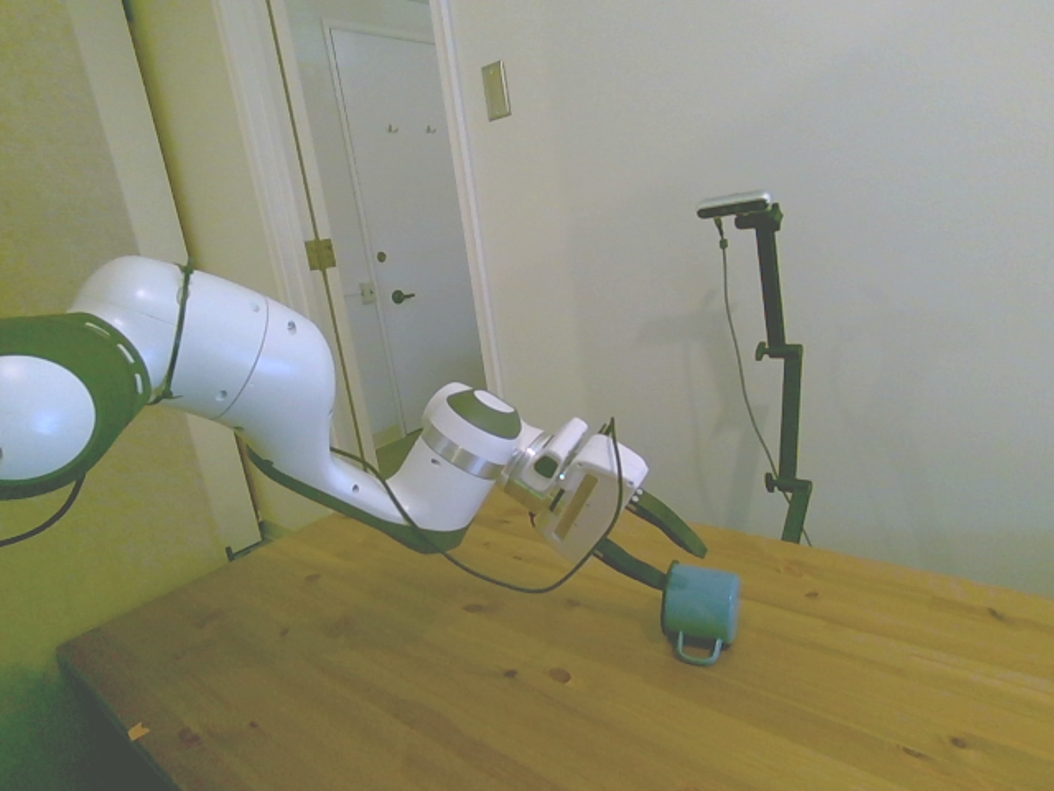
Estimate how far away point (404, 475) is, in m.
0.678
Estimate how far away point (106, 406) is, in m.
0.389
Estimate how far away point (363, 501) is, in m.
0.620
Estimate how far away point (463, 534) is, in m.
0.691
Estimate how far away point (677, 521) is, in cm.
70.1
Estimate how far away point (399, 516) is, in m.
0.650
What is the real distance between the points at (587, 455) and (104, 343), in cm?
43.8
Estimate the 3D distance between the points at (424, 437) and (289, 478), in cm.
15.0
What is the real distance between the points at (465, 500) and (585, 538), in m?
0.177
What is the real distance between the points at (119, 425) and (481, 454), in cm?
32.6
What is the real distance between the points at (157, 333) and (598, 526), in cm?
48.5
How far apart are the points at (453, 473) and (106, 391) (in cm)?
33.0
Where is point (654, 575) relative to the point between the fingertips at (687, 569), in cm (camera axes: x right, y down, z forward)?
-3.1, 1.6, 3.1
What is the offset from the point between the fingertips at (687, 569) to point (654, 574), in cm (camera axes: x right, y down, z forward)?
-3.1, 1.4, 3.2
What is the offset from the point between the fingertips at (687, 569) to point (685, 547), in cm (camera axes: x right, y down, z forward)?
-1.1, -3.3, -3.6
